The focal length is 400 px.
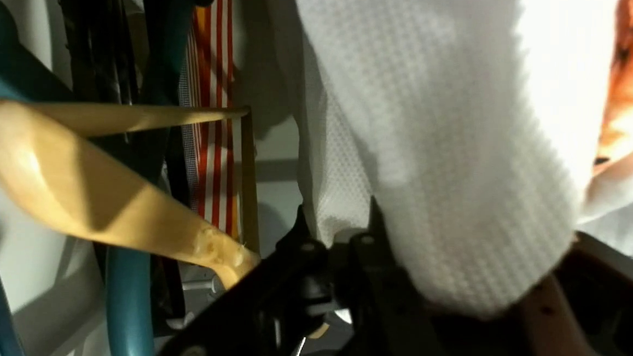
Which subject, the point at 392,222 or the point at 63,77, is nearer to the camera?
the point at 392,222

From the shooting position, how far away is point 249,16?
450mm

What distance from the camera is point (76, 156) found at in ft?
0.344

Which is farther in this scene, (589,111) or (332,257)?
(332,257)

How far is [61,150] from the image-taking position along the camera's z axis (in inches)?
3.97

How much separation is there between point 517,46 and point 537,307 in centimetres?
5.9

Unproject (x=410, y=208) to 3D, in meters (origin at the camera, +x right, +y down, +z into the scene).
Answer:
(0.025, 0.008, 0.105)

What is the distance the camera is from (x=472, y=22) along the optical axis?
96mm

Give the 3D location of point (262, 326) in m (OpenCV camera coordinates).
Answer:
(-0.013, 0.035, 0.095)

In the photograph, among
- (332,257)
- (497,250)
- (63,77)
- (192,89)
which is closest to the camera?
(497,250)

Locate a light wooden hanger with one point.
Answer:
(120,188)

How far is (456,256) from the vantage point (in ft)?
0.322

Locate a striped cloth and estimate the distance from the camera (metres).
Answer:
(219, 161), 0.439 metres

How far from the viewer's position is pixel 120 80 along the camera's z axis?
0.287m

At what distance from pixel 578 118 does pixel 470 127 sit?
2.4cm

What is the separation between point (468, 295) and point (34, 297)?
0.921 ft

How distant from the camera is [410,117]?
103mm

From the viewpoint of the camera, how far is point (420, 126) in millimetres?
103

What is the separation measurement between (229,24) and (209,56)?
44mm
